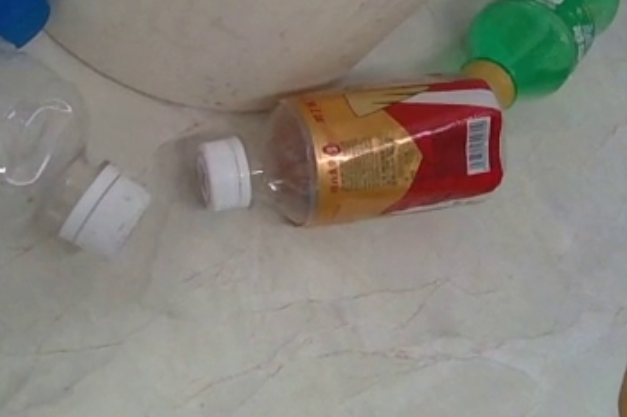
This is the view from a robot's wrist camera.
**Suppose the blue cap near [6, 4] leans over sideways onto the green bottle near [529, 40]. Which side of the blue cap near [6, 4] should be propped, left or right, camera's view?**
right

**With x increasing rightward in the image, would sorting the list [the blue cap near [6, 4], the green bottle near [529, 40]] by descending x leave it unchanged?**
no

